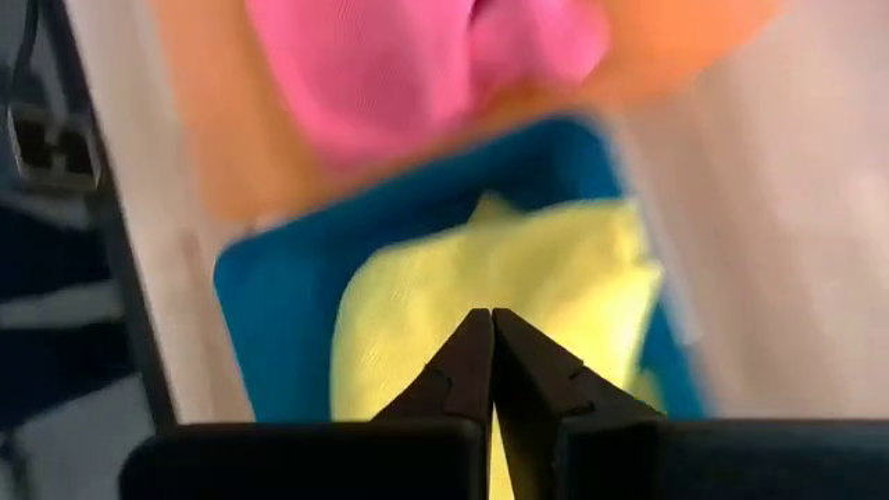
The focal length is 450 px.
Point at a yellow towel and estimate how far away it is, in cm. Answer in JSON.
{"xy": [557, 264], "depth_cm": 17.2}
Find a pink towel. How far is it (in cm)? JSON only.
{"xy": [391, 67], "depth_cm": 20.0}
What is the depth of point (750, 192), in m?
0.22
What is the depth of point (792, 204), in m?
0.22
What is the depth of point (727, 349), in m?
0.22
